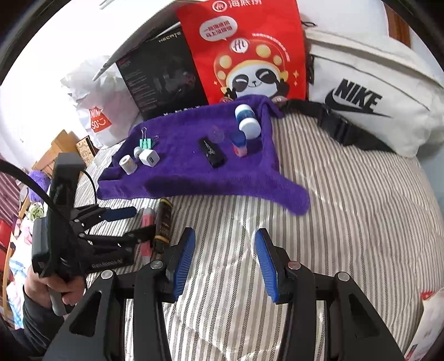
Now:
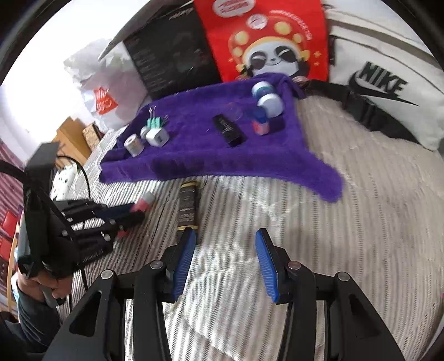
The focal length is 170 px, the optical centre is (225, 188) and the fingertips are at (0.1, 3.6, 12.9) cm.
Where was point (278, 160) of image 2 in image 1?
[254, 182]
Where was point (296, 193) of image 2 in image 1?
[268, 209]
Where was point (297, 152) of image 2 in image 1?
[270, 174]
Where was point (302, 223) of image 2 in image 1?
[273, 235]
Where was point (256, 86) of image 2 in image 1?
[238, 109]
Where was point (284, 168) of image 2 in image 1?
[258, 188]
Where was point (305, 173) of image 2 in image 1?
[276, 191]
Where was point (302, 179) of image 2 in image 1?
[274, 197]
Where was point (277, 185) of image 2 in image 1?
[252, 202]
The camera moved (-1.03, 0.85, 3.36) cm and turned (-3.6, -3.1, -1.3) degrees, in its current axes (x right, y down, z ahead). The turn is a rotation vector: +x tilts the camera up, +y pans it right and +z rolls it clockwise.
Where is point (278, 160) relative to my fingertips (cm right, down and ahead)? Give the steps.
In image 1: (254, 182)
Lens distortion: too large to triangulate
Depth ≈ 16.1 cm
Right of the camera ≈ 5.2 cm
Down from the camera ≈ -2.7 cm
From the fingertips = (right, down, depth) − fingertips = (5.2, -2.7, 16.1) − (0.1, 3.6, 12.9) = (5.1, -6.3, 3.2) cm
Between the fingers? no
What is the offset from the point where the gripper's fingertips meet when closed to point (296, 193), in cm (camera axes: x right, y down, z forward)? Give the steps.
In image 1: (268, 209)
Lens distortion: too large to triangulate
Depth ≈ 16.6 cm
Right of the camera ≈ 7.3 cm
Down from the camera ≈ 0.6 cm
From the fingertips = (right, down, depth) − fingertips = (7.3, 0.6, 16.6) − (0.1, 3.6, 12.9) = (7.2, -3.0, 3.7) cm
Between the fingers? no
